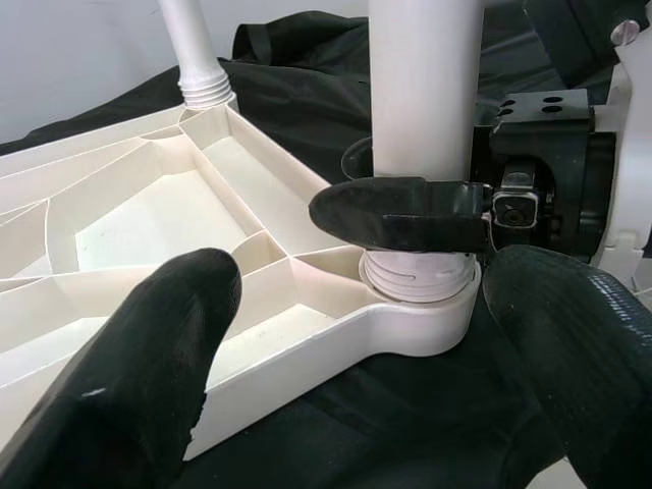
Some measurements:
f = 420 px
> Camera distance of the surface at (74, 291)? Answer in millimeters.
~199 millimeters
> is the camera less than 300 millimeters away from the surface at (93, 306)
yep
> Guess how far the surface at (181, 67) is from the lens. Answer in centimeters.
~33.0 centimeters
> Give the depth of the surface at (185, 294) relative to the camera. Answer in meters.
~0.076 meters
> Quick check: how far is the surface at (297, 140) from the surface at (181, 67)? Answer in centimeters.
~10.6 centimeters
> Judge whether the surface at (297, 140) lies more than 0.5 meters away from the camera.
nope
